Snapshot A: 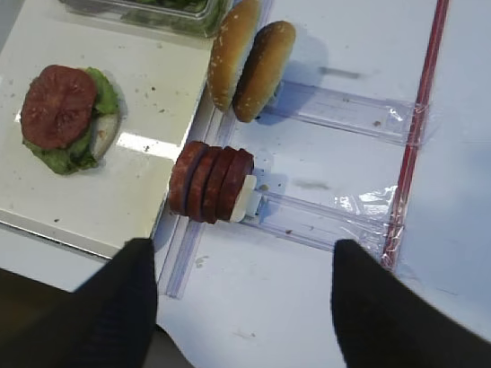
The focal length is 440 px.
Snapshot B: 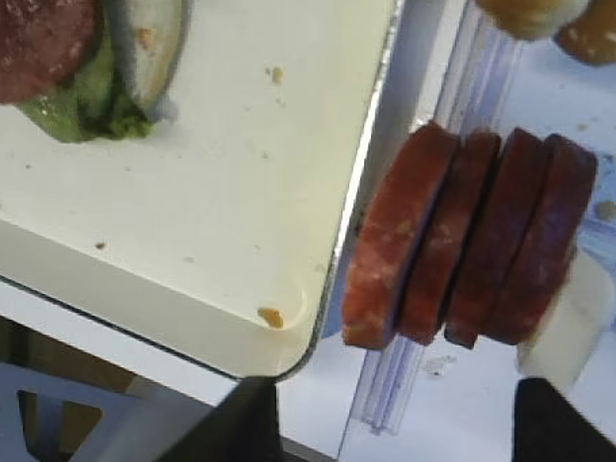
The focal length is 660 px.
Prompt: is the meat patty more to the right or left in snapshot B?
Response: right

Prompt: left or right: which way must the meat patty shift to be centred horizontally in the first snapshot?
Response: right

